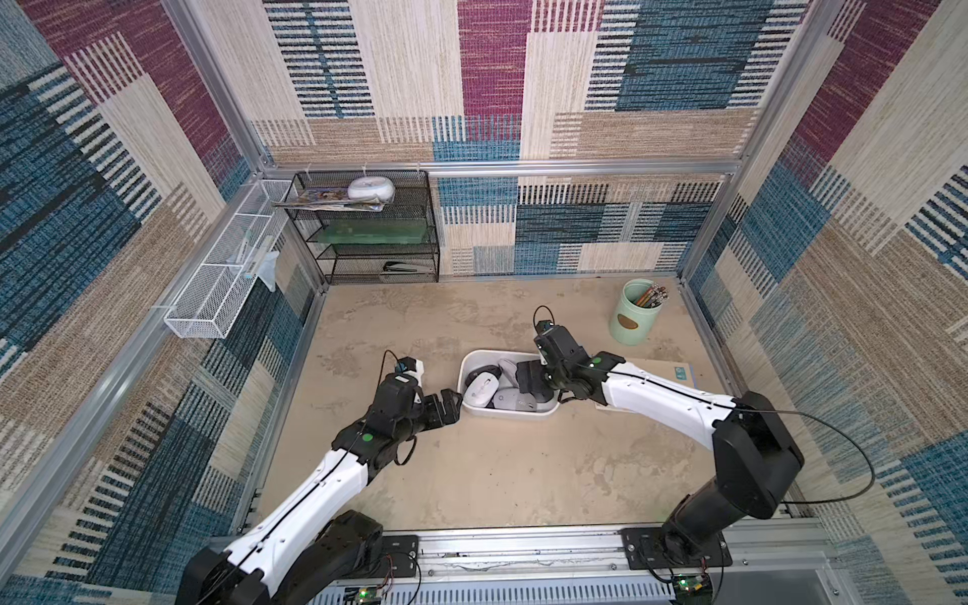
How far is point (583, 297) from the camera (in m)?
1.196
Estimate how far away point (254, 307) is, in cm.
93.5
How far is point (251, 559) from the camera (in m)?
0.419
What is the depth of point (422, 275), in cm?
109.3
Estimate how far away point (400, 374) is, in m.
0.669
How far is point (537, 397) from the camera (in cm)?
95.4
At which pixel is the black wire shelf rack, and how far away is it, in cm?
(348, 251), 117.1 cm
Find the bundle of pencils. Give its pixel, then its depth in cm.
(655, 295), 94.1 cm
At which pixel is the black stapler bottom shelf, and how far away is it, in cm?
(403, 266), 111.6 cm
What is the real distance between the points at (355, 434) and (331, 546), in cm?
17.6
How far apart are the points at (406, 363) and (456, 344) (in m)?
0.333
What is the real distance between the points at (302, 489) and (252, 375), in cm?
53.5
